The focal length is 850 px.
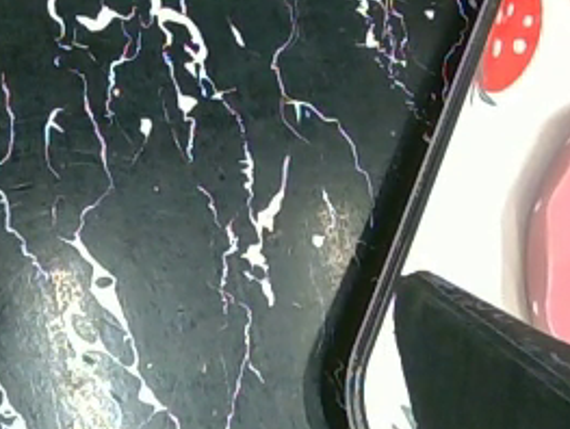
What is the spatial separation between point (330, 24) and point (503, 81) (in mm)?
94

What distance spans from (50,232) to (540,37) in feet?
0.865

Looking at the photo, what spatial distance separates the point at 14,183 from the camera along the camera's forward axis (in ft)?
1.038

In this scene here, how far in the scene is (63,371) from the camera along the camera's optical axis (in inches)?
12.56

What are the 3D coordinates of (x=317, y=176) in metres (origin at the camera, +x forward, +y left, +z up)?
(0.377, -0.013, 0.017)

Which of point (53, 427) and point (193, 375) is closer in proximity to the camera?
point (53, 427)

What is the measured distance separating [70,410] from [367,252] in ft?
0.482

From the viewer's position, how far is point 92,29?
33.6 cm

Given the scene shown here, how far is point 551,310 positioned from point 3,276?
0.247 meters

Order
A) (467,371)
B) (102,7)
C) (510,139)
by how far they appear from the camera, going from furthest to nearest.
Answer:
(510,139) → (102,7) → (467,371)

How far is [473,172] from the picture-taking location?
16.04 inches

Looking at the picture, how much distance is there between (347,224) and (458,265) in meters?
0.055

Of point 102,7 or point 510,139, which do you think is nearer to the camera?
point 102,7

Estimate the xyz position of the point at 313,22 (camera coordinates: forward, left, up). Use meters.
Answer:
(0.384, -0.012, 0.087)

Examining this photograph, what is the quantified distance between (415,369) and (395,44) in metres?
0.280

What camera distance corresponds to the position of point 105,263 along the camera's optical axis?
1.083ft

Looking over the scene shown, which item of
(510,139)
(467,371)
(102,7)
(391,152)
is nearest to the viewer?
(467,371)

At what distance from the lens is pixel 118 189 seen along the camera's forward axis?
0.335 meters

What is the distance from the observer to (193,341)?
0.344m

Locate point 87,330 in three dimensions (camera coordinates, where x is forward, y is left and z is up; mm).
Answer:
(324, 77, -45)

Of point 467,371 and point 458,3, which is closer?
point 467,371

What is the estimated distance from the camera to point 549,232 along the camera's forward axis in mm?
411

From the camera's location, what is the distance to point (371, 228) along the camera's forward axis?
387 mm
